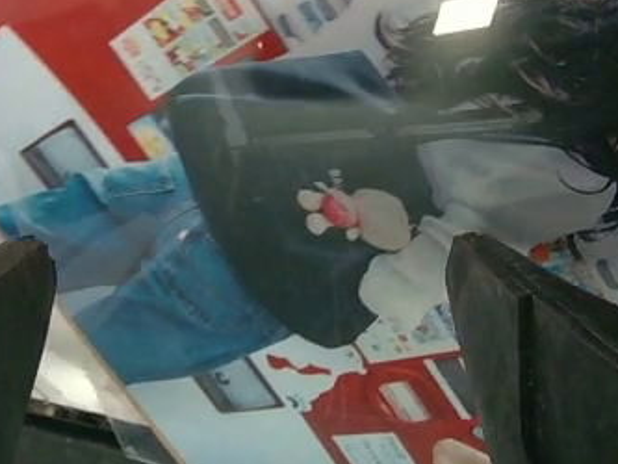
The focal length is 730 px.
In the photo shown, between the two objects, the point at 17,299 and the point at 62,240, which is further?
the point at 62,240

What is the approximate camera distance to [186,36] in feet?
0.52

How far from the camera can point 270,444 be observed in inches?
9.62

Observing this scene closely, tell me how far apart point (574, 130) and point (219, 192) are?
0.09 meters

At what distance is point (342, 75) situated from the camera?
0.483ft

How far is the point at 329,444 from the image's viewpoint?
22.8cm

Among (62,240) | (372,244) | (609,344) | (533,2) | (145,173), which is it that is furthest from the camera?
(62,240)

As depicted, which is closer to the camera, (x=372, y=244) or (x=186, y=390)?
(x=372, y=244)

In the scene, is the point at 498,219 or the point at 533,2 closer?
the point at 533,2

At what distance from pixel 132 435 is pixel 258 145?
0.596 ft

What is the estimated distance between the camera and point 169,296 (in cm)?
22.2

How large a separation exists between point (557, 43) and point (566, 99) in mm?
11

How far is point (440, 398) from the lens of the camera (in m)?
0.19

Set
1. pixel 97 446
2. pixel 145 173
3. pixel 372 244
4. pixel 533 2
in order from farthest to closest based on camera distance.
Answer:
pixel 97 446 → pixel 145 173 → pixel 372 244 → pixel 533 2

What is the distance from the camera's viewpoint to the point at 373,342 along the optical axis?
0.19 meters

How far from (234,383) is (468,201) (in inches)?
4.42

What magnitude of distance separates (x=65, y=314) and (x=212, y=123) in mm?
120

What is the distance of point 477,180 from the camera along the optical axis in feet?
0.49

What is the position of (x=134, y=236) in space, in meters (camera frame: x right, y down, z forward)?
(-0.051, 0.001, 0.213)

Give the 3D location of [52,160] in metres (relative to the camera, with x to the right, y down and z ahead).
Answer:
(-0.075, -0.021, 0.208)

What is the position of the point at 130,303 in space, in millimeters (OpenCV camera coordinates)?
(-57, 22, 234)

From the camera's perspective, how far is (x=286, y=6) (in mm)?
143
